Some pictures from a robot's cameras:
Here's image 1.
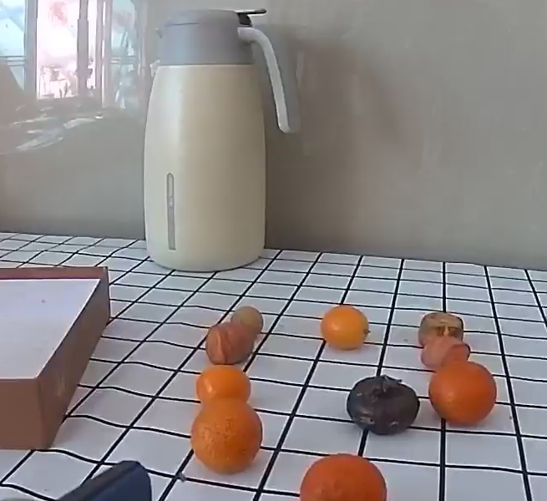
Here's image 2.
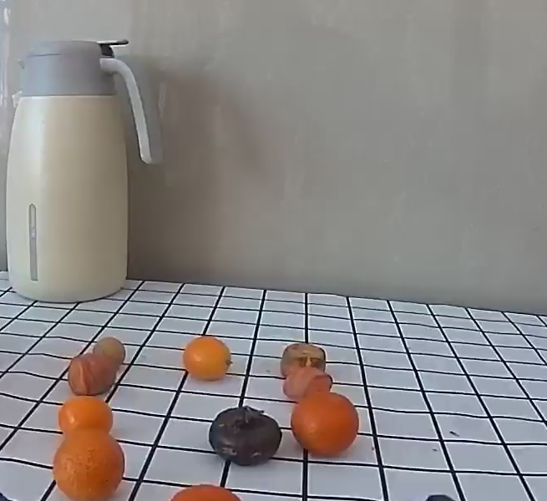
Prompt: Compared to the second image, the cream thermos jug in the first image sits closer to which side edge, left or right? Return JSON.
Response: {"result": "right"}

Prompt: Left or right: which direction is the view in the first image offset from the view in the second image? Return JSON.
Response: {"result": "left"}

